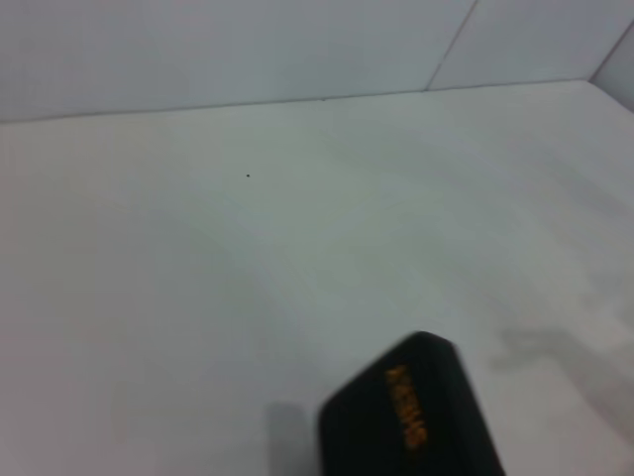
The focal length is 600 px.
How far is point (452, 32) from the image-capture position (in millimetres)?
579

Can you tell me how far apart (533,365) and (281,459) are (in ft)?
0.634

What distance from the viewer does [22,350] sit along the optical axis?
0.306 m

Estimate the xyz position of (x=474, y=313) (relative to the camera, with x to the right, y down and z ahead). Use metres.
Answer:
(0.115, 0.052, 0.427)

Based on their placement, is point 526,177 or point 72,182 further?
point 526,177

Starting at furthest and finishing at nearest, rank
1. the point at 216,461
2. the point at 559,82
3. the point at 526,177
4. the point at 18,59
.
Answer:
the point at 559,82 → the point at 526,177 → the point at 18,59 → the point at 216,461

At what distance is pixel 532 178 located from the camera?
59.5cm

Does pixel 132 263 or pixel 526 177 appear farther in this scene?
pixel 526 177

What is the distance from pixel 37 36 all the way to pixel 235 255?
176mm

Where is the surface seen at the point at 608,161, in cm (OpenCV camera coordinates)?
(33.8, -9.0, 69.0)

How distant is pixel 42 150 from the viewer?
1.320 ft

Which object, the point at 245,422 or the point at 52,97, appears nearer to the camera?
the point at 245,422

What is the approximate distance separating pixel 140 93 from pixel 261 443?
0.842 feet

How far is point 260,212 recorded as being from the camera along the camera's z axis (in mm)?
425

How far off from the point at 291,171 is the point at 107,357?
8.44 inches

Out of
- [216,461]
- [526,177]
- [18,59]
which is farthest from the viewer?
[526,177]

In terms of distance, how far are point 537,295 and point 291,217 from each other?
0.199 meters

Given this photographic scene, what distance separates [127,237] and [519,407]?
26.4 cm

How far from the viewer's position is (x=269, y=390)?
334 millimetres

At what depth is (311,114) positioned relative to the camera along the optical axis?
541mm

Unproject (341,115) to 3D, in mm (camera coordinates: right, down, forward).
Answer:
(28, -116, 557)

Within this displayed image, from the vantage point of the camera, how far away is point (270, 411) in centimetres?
32.6

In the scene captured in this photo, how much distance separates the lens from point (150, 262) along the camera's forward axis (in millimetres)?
365
